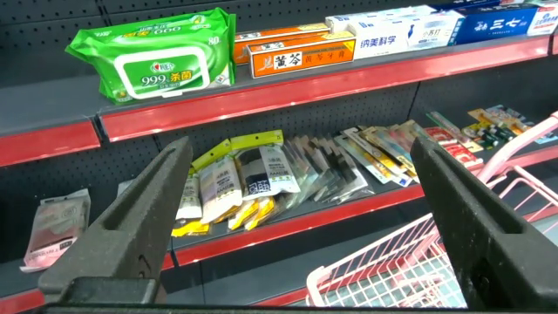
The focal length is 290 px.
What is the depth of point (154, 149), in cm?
81.6
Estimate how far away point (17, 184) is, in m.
0.771
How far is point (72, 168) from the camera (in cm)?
78.7
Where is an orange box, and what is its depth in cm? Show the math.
Location: (280, 57)
Edges: (251, 62), (354, 44)
Size in pixels = √((354 − 251)² + (62 − 44)²) = 105 px
Real size ≈ 17.6 cm
Depth = focal length × real size ÷ size in pixels = 290 × 17.6 ÷ 105 = 48.6 cm
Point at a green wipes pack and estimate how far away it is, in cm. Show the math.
Location: (163, 57)
Edges: (148, 21), (161, 96)
Size in pixels = √((161 − 148)² + (96 − 21)²) = 76 px
Real size ≈ 10.2 cm
Depth = focal length × real size ÷ size in pixels = 290 × 10.2 ÷ 76 = 38.9 cm
